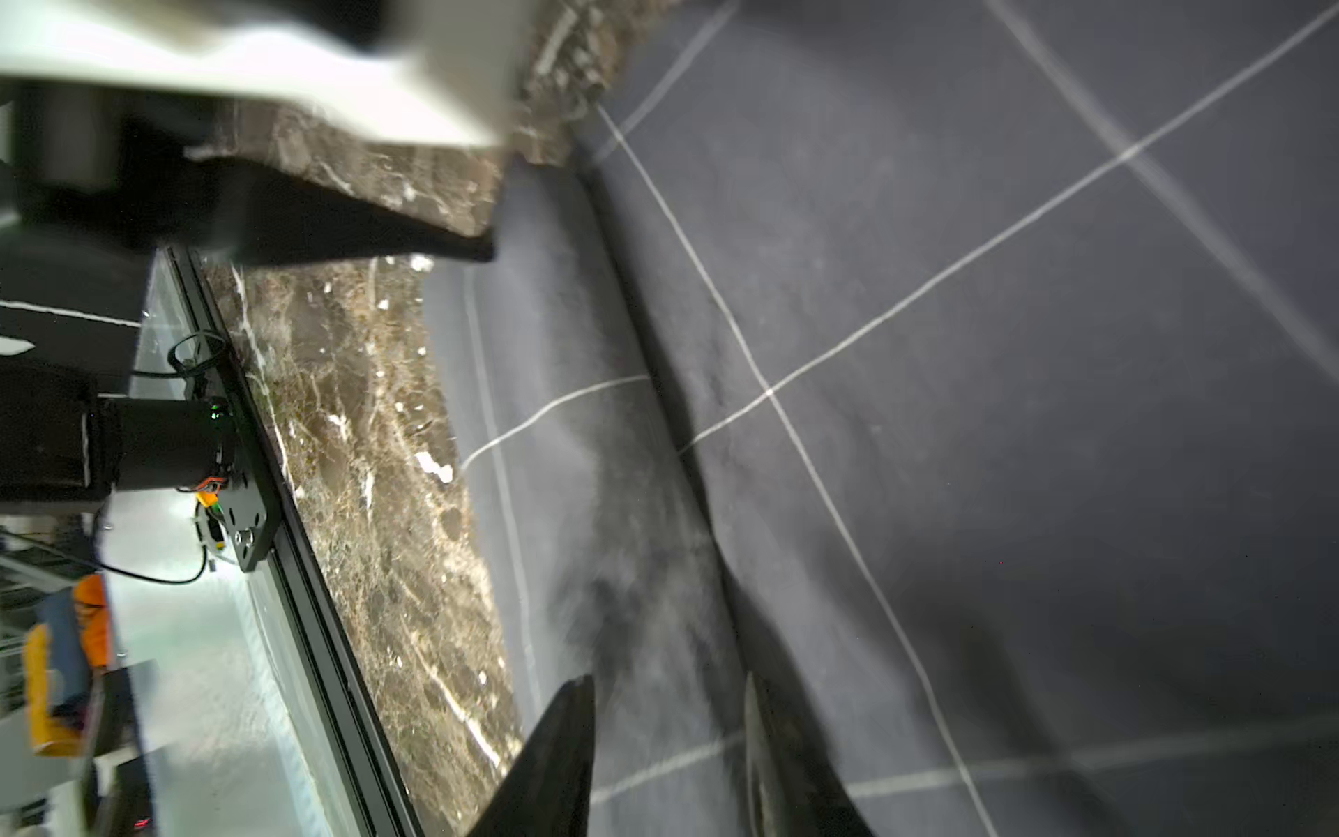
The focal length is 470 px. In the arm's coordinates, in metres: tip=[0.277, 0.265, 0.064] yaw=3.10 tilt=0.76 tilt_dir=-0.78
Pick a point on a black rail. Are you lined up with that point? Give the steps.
Black rail: pixel (290, 551)
Spot straight below the gripper: (773, 612)
Error right in the image: about -0.369 m
Error up in the image: about -0.031 m (measured in the arm's xy plane; from this camera angle, the point appears above the landing spot)
Image right, in the arm's axes = (cos(yaw), sin(yaw)) = (cos(3.10), sin(3.10)) = (-0.999, 0.042)
Image up, in the arm's axes = (-sin(yaw), cos(yaw)) = (-0.042, -0.999)
Move = error right * image right + error up * image up = -0.369 * (-0.999, 0.042) + (-0.031) * (-0.042, -0.999) = (0.370, 0.015) m
New position = tip + move = (0.277, 0.265) + (0.370, 0.015) = (0.647, 0.280) m
Distance to move = sqrt(0.370^2 + 0.015^2) = 0.370 m
Lined up (within 0.02 m)? 0.370 >= 0.02, so no
